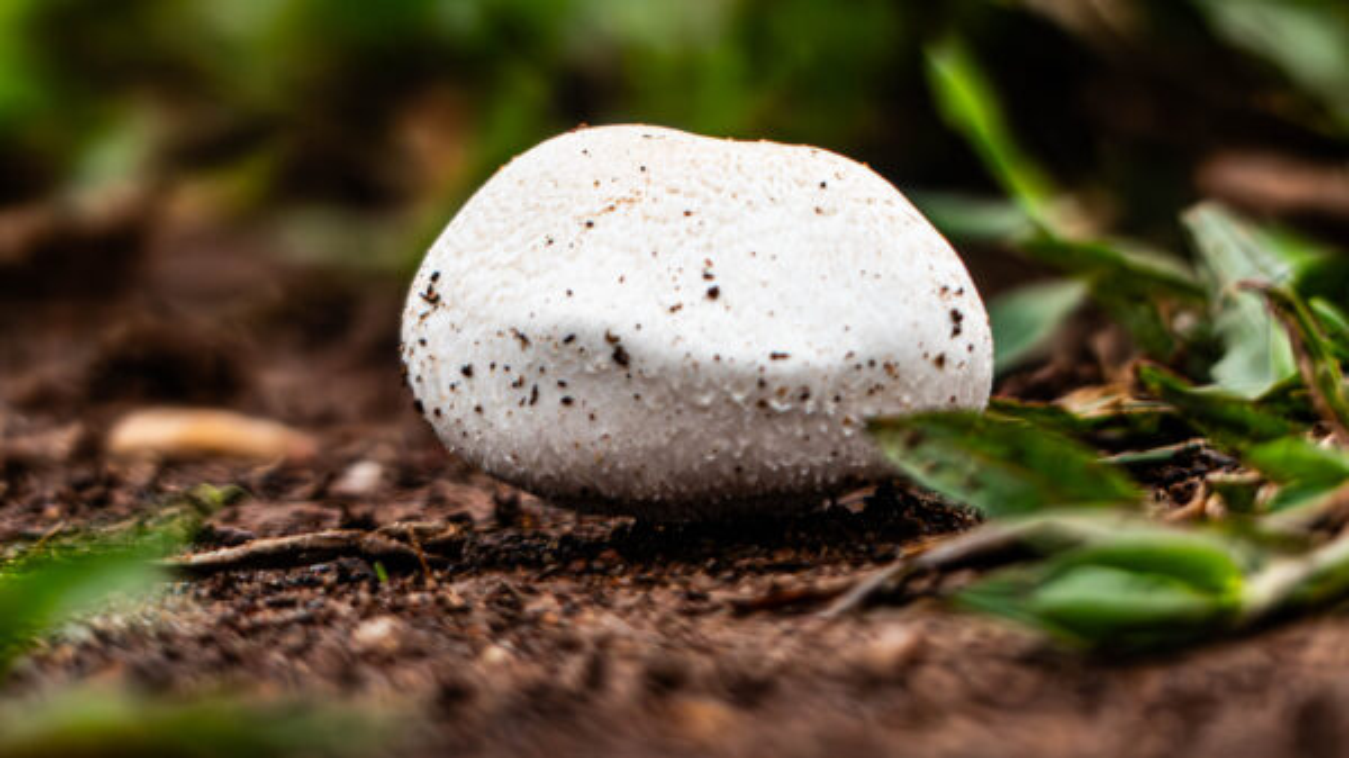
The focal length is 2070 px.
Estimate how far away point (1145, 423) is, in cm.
20.1
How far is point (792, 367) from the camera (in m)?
0.175
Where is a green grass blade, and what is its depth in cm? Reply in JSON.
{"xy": [999, 462], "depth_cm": 16.4}
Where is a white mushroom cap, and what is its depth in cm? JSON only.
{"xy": [686, 320], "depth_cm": 17.5}
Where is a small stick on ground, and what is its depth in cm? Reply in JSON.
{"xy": [300, 552], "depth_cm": 18.7}
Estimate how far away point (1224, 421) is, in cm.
17.8
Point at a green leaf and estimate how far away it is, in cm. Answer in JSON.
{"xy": [1123, 590], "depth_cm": 14.8}
